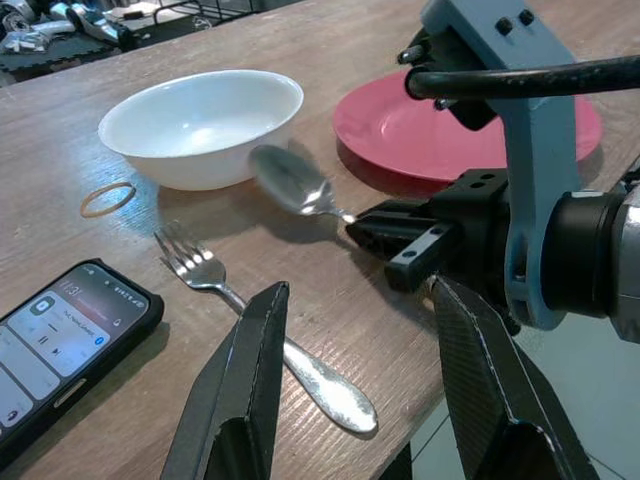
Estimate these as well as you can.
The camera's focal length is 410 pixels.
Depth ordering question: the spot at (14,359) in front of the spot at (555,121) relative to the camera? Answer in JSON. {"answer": false}
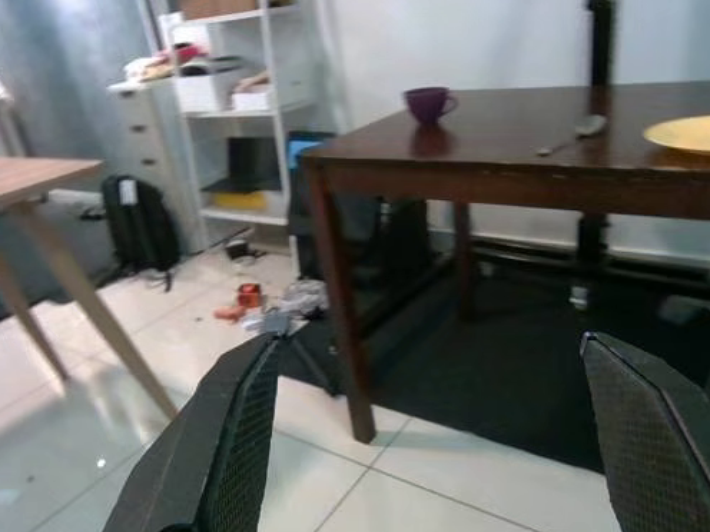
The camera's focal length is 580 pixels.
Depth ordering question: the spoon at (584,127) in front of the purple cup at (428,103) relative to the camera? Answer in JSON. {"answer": true}
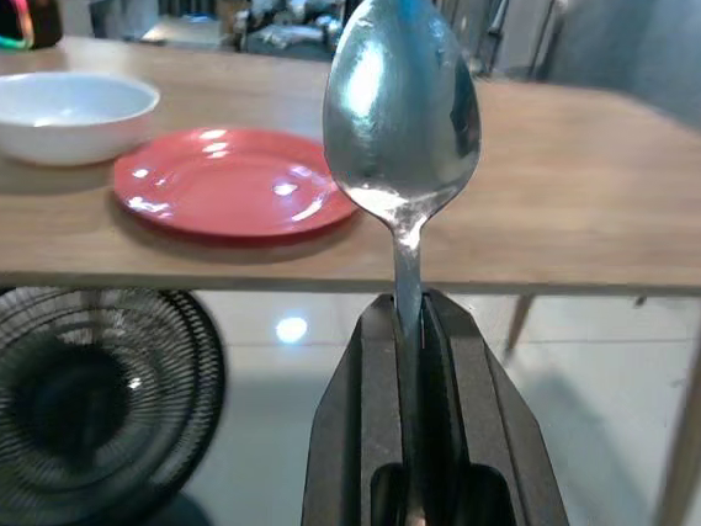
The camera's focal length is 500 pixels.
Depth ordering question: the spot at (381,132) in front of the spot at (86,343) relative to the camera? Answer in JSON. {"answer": true}
